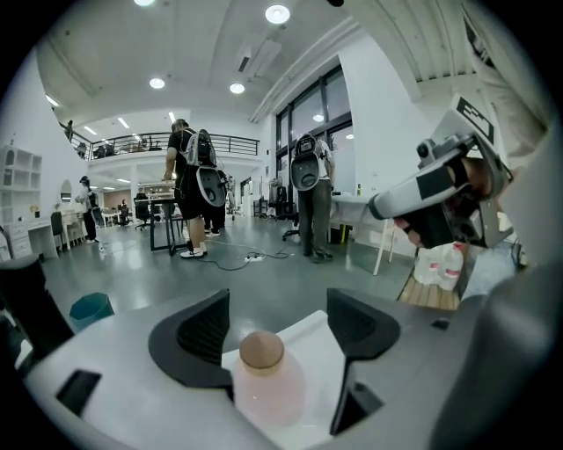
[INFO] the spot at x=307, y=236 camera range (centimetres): 171
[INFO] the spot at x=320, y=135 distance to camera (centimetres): 332
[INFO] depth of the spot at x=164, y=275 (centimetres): 104
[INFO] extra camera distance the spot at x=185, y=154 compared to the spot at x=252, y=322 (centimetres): 49
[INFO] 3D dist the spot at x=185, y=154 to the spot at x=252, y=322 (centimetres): 169
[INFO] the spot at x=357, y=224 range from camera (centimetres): 162
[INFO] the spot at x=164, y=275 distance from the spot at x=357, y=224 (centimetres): 233
